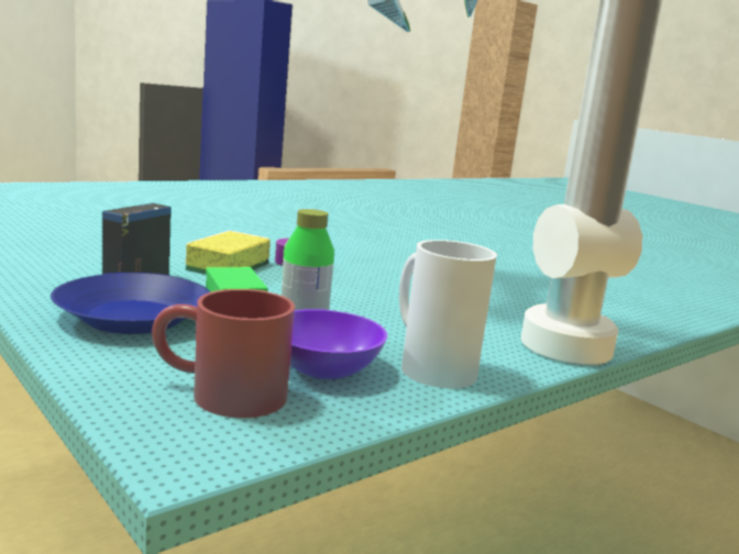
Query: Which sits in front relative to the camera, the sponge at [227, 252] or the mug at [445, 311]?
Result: The mug
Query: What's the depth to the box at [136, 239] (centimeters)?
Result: 75.3 cm
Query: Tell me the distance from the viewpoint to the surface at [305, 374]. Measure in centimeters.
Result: 58.6 cm
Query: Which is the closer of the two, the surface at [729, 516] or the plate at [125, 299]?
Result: The plate at [125, 299]
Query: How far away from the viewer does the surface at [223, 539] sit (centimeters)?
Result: 134.2 cm
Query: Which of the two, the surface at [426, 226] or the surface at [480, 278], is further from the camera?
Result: The surface at [426, 226]
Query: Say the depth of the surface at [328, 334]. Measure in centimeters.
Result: 64.6 cm
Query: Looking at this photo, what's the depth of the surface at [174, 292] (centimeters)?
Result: 72.6 cm
